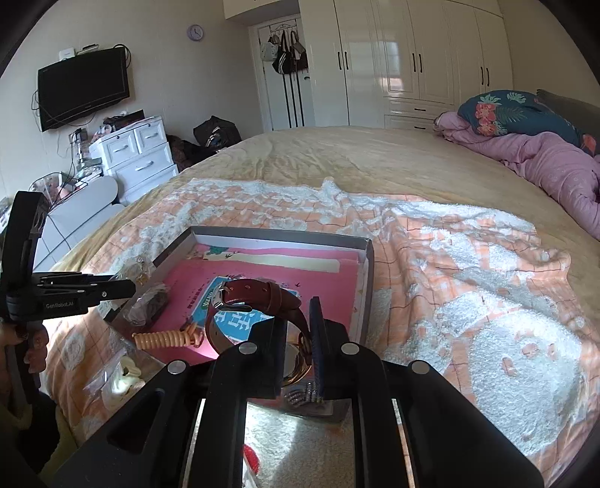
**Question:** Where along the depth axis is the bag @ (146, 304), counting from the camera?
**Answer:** 9.6 in or so.

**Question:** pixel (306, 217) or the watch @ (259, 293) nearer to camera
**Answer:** The watch @ (259, 293) is the nearer one.

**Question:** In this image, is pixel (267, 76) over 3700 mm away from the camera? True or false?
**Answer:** false

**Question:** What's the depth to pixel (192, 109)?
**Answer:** That's 73.8 in.

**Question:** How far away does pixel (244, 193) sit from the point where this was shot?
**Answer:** The camera is 21.8 in from pixel (244, 193).

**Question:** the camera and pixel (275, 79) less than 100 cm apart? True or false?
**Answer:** false

